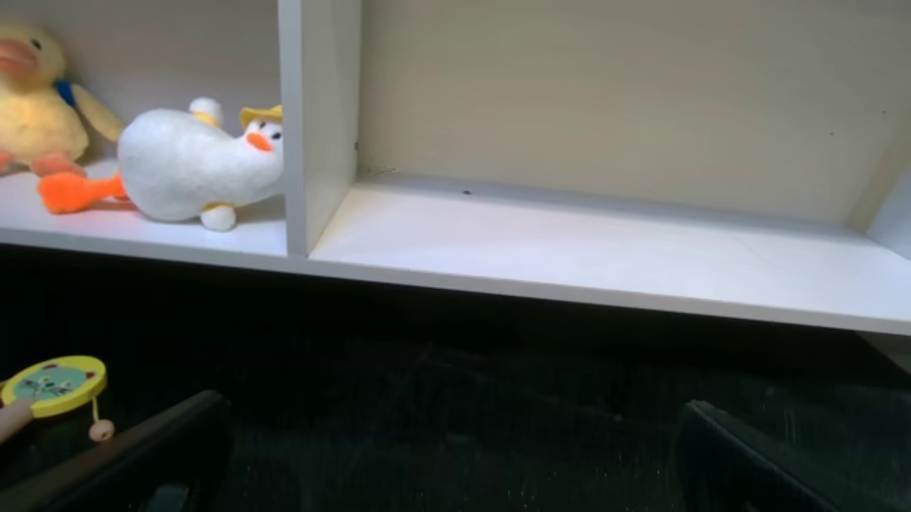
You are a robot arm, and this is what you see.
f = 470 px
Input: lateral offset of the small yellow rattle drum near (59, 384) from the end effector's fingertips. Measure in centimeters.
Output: Around 24 cm to the left.
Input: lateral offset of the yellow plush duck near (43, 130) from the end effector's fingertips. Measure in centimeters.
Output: Around 31 cm to the left.
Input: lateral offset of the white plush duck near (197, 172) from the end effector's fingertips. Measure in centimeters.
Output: Around 17 cm to the left.
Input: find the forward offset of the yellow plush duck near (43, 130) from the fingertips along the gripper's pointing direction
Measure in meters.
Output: 0.27 m from the fingertips.
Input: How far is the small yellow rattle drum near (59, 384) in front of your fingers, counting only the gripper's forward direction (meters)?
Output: That'd be 0.14 m.
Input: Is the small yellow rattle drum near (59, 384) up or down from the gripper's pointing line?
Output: The gripper should go down.
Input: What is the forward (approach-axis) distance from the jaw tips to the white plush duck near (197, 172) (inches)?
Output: About 9 in.
